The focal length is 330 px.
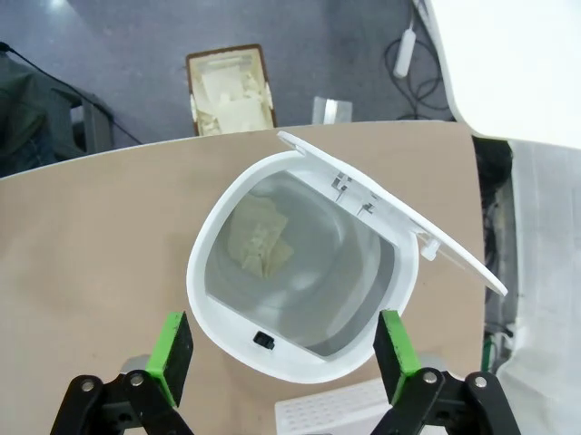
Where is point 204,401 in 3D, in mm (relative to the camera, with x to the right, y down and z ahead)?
(-92, 190, 311)

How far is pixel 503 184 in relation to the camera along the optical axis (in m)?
1.271

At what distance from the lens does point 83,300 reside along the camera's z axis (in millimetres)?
287

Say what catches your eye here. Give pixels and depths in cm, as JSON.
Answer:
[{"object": "white bin", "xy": [204, 299], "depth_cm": 18.1}, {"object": "crumpled pale paper", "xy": [258, 240], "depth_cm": 30.1}]

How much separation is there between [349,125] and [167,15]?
1.215 m

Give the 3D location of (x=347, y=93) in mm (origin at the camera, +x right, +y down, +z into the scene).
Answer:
(223, -522, 1226)

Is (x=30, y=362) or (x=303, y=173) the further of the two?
(x=30, y=362)

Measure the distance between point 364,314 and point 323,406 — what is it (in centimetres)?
14.2

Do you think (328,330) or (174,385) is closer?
(174,385)

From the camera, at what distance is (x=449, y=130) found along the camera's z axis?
1.130 ft

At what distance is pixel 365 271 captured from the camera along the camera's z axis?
0.252 m

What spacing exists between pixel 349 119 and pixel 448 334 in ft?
3.379

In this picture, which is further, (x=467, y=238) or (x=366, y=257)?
(x=467, y=238)

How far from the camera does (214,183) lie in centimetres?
30.5

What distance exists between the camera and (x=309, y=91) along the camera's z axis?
3.943ft

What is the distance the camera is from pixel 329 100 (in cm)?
121.3

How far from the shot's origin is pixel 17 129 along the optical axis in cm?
43.1

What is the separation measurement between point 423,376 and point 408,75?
1.454 meters
